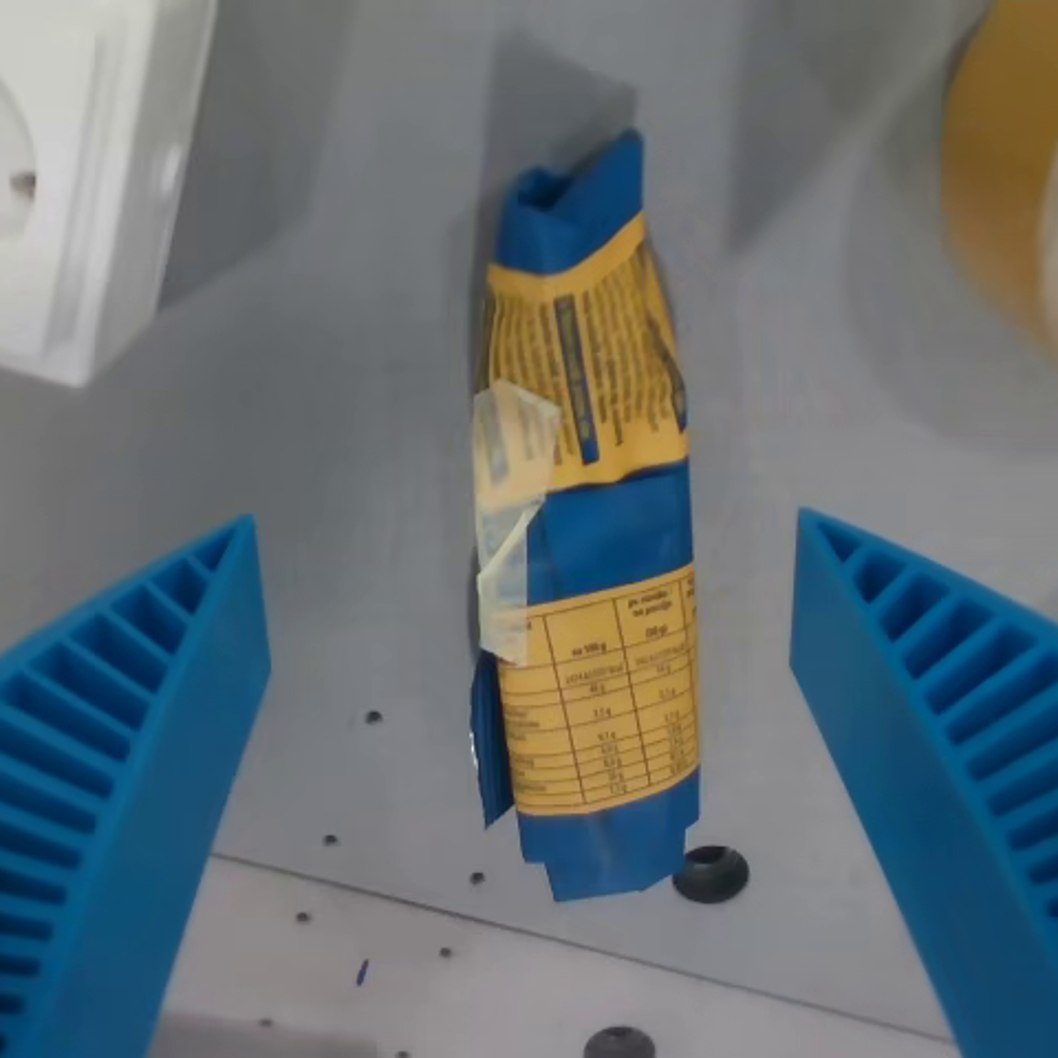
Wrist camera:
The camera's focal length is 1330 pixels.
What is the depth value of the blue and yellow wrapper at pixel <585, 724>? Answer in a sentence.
The z-distance from the camera to the blue and yellow wrapper at pixel <585, 724> is 26.4cm.
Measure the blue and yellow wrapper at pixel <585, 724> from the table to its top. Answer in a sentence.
The blue and yellow wrapper at pixel <585, 724> stands 3.6cm high.
